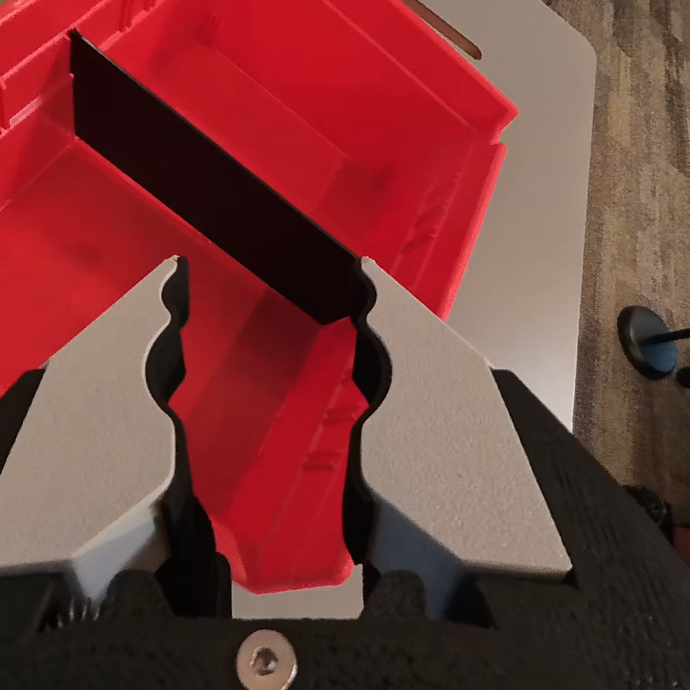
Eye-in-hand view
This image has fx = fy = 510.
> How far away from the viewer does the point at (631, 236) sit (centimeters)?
In this image, the depth of the point at (631, 236) is roughly 199.9 centimeters.
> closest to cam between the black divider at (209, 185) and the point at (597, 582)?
For the black divider at (209, 185) versus the point at (597, 582), closer to the camera is the point at (597, 582).
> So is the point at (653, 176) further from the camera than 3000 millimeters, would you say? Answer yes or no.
no
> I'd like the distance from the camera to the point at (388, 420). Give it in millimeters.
The estimated depth of the point at (388, 420) from the camera is 85 millimeters.
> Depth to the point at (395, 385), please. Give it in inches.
The point at (395, 385) is at a depth of 3.6 inches.
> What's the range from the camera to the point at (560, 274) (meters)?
The distance between the lens and the point at (560, 274) is 0.471 meters.
